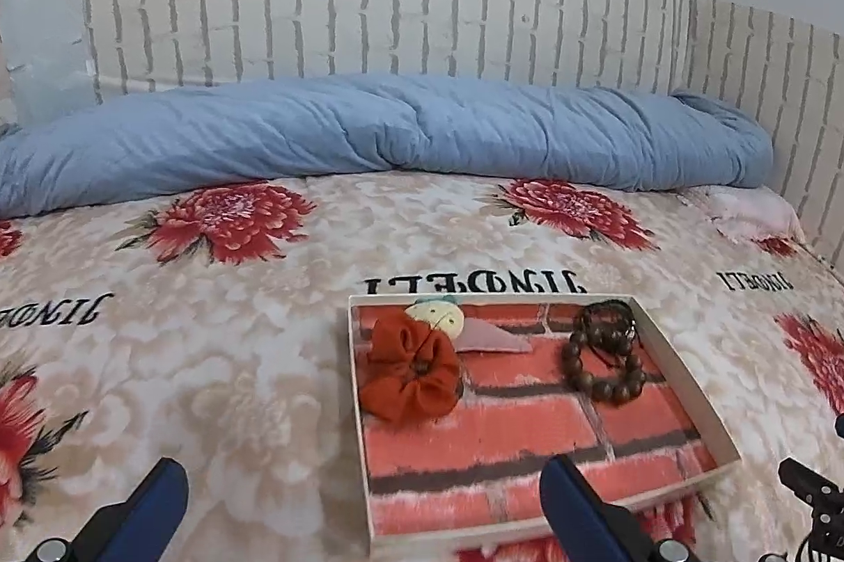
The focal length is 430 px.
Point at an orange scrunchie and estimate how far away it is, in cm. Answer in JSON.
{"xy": [410, 375], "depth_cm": 33.0}
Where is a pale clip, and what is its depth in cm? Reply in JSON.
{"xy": [434, 314], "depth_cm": 37.3}
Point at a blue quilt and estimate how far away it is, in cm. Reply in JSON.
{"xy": [361, 134], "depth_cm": 68.8}
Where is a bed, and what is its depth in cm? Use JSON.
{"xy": [221, 330], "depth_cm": 41.5}
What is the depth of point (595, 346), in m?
0.404
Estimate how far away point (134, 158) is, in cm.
64.2
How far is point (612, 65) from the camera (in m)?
0.958
